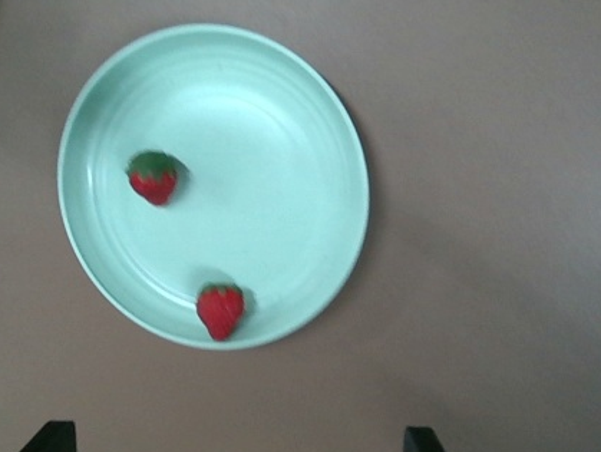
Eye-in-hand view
Tell me the distance between the spot at pixel (527, 171) and the spot at pixel (257, 322). In centimeters, please.
=> around 18.8 centimeters
How far is it from the spot at pixel (402, 158) over to the spot at pixel (534, 65)? In centimeters, please.
=> around 8.8 centimeters
How far do you reckon the spot at pixel (501, 0) is from the spot at pixel (428, 99)? In centimeters, please.
=> around 6.5 centimeters
Say the depth of the spot at pixel (428, 99). In centimeters, please.
=> around 33.3 centimeters
Say the depth of the spot at pixel (534, 65). In centimeters, please.
=> around 32.0 centimeters
